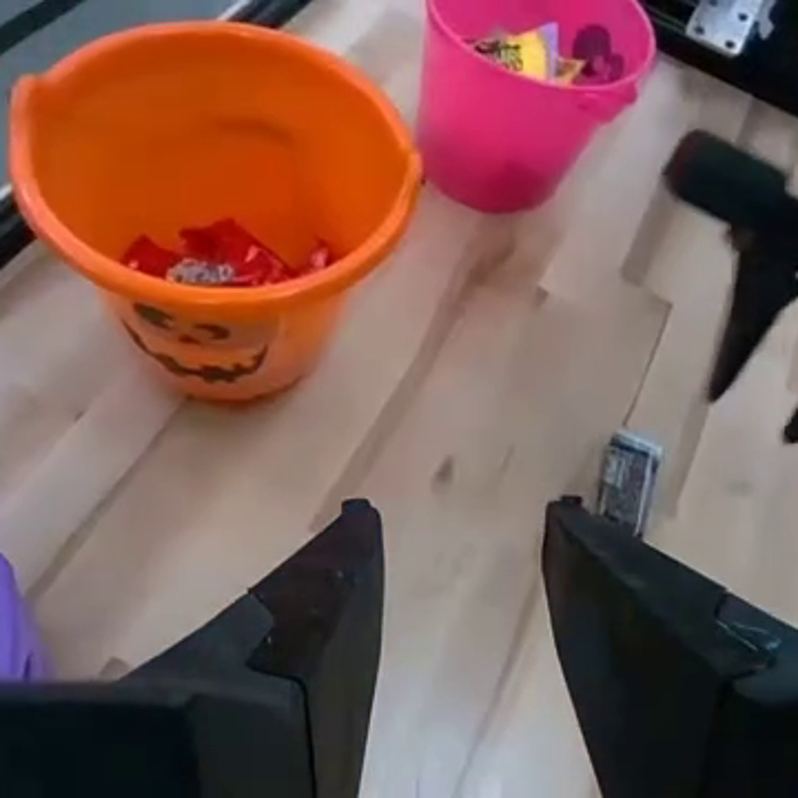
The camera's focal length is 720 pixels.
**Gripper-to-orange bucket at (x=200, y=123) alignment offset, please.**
4.5 in left, 2.6 in up

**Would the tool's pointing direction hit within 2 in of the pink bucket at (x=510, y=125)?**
No

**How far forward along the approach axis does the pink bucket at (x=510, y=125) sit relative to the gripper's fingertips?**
14.2 in

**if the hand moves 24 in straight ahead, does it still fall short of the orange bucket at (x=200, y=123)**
No

